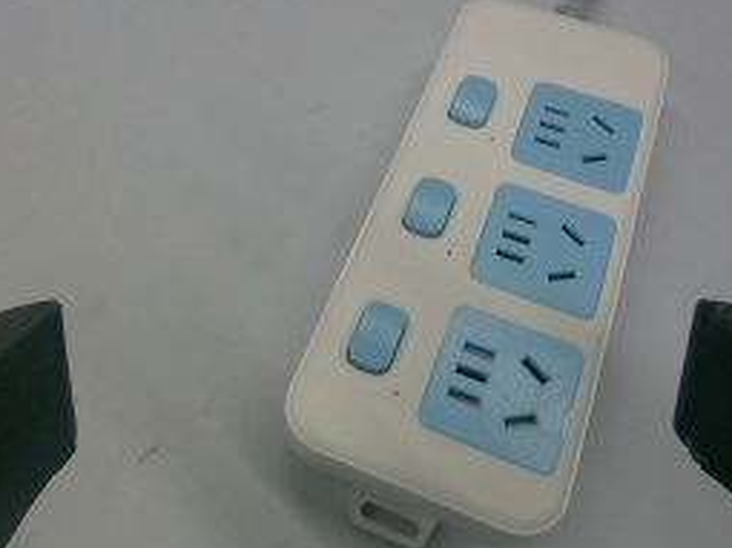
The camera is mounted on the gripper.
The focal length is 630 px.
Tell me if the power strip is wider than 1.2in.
Yes.
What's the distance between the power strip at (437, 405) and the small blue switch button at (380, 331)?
0.9in.
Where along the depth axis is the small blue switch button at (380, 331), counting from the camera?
6.2in.
